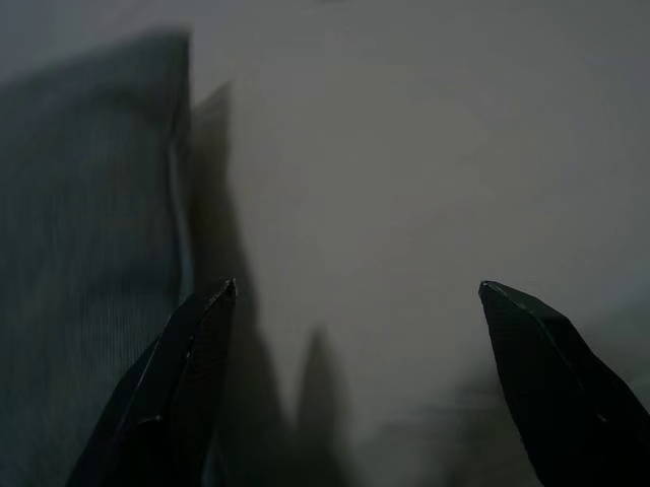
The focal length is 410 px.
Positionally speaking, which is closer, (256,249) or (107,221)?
(107,221)

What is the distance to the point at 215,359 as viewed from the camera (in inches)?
3.52

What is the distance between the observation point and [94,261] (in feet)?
0.42

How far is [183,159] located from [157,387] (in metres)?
0.12

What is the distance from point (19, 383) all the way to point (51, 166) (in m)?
0.08

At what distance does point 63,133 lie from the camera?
159 mm

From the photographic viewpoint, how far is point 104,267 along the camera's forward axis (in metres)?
0.13

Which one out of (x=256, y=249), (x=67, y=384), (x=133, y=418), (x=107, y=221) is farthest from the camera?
(x=256, y=249)

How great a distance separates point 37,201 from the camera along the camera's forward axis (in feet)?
0.46

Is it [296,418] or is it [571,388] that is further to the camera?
[296,418]

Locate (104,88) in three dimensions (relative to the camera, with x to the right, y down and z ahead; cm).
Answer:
(-9.6, -6.3, 17.5)

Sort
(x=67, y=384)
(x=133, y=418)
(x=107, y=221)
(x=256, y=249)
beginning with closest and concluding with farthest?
1. (x=133, y=418)
2. (x=67, y=384)
3. (x=107, y=221)
4. (x=256, y=249)

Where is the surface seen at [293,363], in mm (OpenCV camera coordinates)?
(-14, 52, 166)

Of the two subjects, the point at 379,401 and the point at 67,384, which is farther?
the point at 379,401

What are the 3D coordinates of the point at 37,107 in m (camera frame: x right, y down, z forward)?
(-0.120, -0.052, 0.168)

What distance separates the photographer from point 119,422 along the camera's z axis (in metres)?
0.06

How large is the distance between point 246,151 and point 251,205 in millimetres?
36

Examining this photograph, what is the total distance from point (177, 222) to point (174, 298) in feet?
0.10

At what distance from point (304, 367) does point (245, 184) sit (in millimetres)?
103

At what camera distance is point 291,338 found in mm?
171

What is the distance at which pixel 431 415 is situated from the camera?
0.467 ft

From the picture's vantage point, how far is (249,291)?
18.6cm

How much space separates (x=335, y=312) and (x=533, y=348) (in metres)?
0.09
